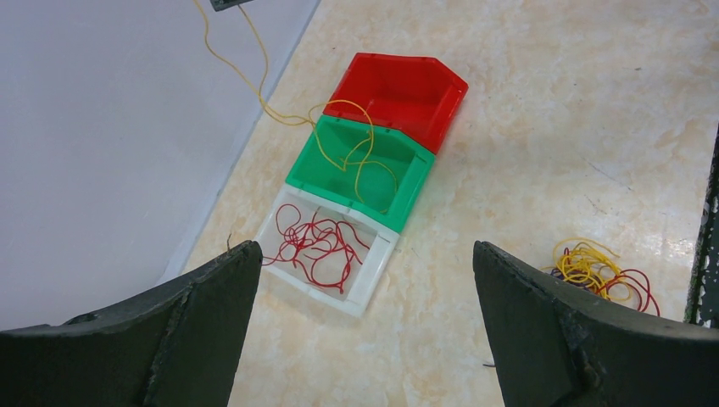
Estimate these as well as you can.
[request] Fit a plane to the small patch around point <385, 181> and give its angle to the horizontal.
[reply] 1°.
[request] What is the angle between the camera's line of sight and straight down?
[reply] 35°.
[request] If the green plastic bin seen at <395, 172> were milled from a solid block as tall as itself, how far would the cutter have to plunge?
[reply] 3 inches.
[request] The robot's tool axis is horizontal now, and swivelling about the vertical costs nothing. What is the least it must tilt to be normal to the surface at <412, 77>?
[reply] 9°.
